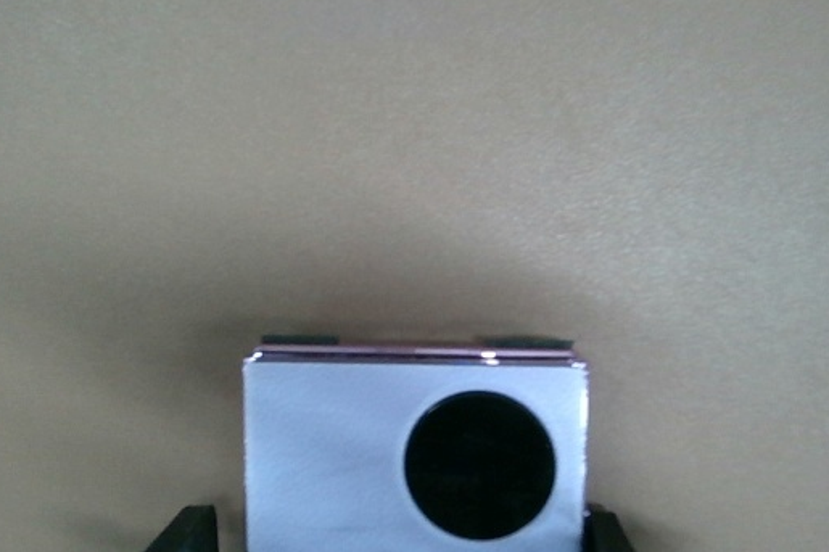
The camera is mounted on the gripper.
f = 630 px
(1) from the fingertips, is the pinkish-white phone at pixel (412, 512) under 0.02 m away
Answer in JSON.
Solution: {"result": false}
